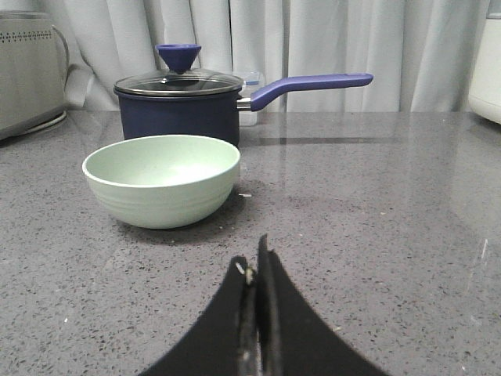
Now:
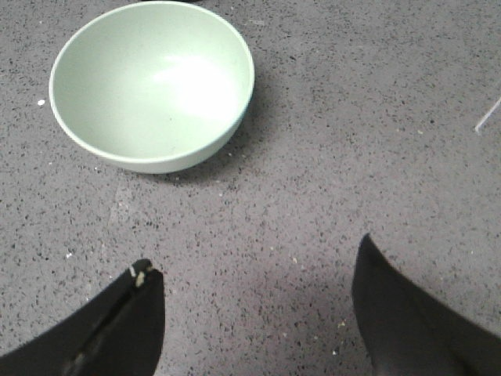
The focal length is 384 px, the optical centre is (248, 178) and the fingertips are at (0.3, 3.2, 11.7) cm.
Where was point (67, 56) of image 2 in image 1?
[97, 156]
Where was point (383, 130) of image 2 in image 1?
[351, 213]
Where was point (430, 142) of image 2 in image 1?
[393, 218]
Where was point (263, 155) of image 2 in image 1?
[250, 227]
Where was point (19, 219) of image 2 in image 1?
[17, 269]
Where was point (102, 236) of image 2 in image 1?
[95, 277]
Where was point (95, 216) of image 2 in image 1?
[91, 265]
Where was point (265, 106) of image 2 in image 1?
[251, 204]
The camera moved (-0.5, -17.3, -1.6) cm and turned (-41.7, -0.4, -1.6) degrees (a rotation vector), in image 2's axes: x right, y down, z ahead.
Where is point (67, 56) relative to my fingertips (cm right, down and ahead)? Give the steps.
Match in image 1: (97, 156)
Lens distortion: small
Without the rotation = (97, 156) rotated by (41.7, 0.4, 1.6) degrees = (44, -212)
Parallax in y = -212 - 56 = -268 px
Pixels from centre = -212 - 178 = -390 px
Depth = (focal length * move down - pixels from centre * move ahead) / parallax = (384 * (-17.3) - (-390) * (-1.6)) / (-268) = (-6643.2 - 624) / (-268) = -7267.2 / (-268) = 27.1 cm
Right of the camera ~ -12.6 cm
Down from the camera ~ -8.5 cm
From the fingertips = (right, down, depth) - fingertips = (-12.6, -8.5, 27.1) - (0.3, 3.2, 11.7) = (-12.9, -11.7, 15.4) cm
Between the fingers? no
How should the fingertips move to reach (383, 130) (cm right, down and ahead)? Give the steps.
Match in image 1: (351, 213)
Lens distortion: small
Without the rotation = (351, 213) rotated by (41.7, 0.4, 1.6) degrees = (382, -102)
Parallax in y = -102 - 130 = -232 px
Pixels from centre = -102 - 178 = -280 px
Depth = (focal length * move down - pixels from centre * move ahead) / parallax = (384 * (-17.3) - (-280) * (-1.6)) / (-232) = (-6643.2 - 448) / (-232) = -7091.2 / (-232) = 30.6 cm
Right of the camera = (x - centre x) * depth / focal length = (383 - 248) * 30.6 / 384 = 10.8 cm
Down from the camera = (y - centre y) * depth / focal length = (130 - 178) * 30.6 / 384 = -3.8 cm
From the fingertips = (right, down, depth) - fingertips = (10.8, -3.8, 30.6) - (0.3, 3.2, 11.7) = (10.5, -7.0, 18.9) cm
Between the fingers? no
